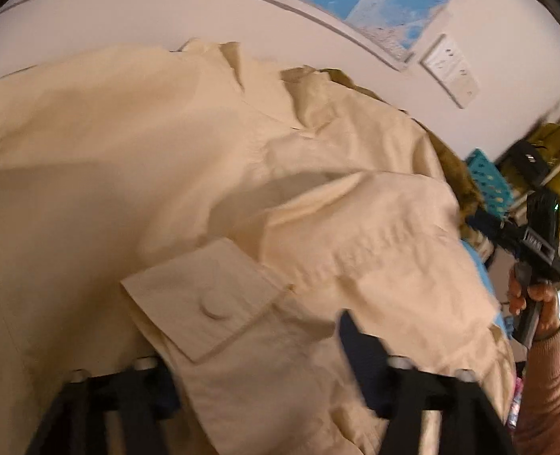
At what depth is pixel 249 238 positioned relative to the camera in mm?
128

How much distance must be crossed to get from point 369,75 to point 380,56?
0.123 ft

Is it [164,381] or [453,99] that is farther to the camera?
[453,99]

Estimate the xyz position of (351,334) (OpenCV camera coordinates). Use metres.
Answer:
(0.030, 0.043, 0.091)

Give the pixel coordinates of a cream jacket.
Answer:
[159, 166]

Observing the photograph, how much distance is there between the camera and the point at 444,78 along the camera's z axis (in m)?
0.32

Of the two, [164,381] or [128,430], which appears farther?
[164,381]

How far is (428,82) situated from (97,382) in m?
0.53

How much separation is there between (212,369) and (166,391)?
0.02 metres

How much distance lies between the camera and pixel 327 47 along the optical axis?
24.3 cm

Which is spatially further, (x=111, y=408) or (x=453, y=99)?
(x=453, y=99)

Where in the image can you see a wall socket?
(450, 75)

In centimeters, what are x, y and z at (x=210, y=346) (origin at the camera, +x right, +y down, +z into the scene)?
(-2.5, 4.2, 7.8)

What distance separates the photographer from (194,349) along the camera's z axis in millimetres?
75

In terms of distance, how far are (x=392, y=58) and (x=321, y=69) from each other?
0.399 ft

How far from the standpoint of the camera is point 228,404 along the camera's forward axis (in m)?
0.07

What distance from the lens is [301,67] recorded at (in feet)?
0.85

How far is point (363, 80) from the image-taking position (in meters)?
0.30

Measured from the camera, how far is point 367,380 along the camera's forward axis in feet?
0.22

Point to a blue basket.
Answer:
(487, 177)
